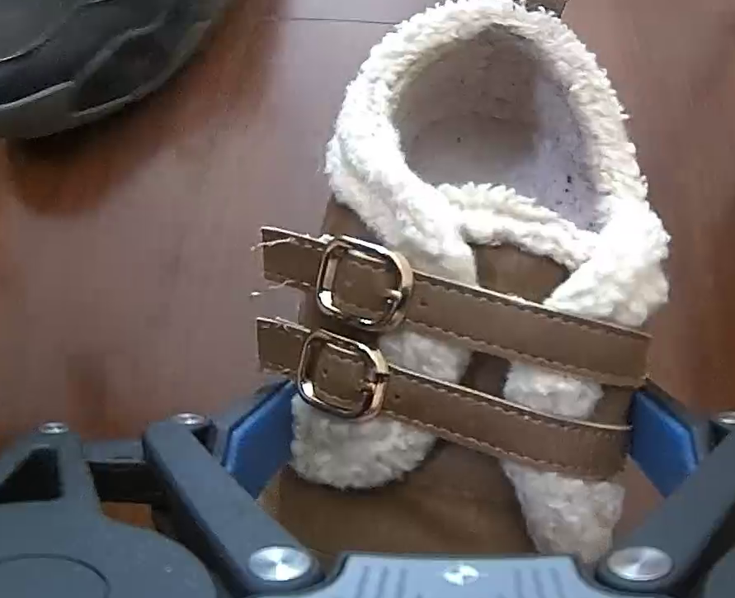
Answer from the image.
Locate the brown fleece-lined buckle shoe and estimate the distance from the camera (cm).
<476, 302>, 10 centimeters
Which sits closer to the camera, the spot at <87, 148> or the spot at <705, 347>, in this frame?
the spot at <705, 347>
